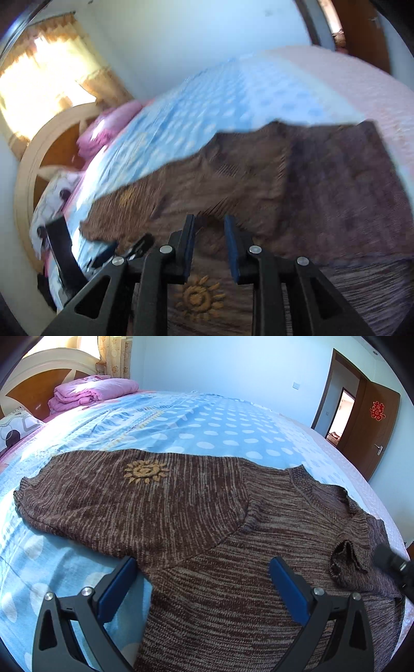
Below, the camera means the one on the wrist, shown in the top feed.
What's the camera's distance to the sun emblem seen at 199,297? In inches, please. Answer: Maybe 4.6 inches.
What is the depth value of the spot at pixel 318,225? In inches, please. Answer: About 4.4 inches from the camera.
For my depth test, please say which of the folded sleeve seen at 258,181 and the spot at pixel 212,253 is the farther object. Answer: I'd go with the folded sleeve seen at 258,181.
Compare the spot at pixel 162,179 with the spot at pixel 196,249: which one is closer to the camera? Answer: The spot at pixel 196,249 is in front.
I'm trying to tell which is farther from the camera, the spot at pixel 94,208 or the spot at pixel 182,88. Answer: The spot at pixel 182,88 is farther.
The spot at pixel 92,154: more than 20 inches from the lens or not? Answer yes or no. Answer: yes
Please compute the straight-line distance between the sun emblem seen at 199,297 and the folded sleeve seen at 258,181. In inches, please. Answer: ~5.4 inches
